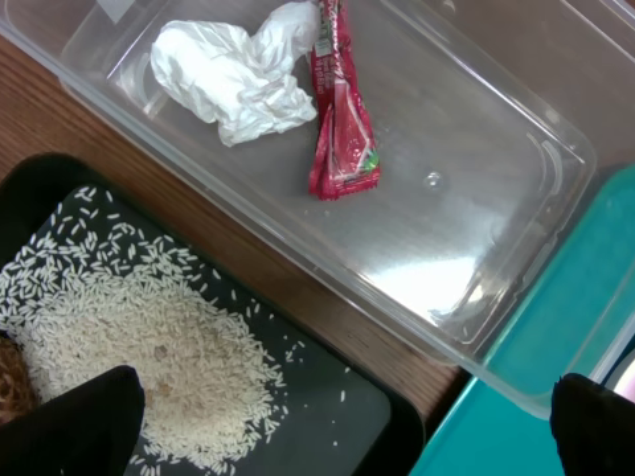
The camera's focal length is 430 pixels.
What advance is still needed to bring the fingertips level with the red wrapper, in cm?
17.9 cm
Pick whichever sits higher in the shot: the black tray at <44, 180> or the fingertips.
the black tray at <44, 180>
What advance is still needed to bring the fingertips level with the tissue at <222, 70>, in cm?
16.5 cm
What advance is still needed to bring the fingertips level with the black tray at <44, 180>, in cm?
15.7 cm
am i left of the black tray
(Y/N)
N
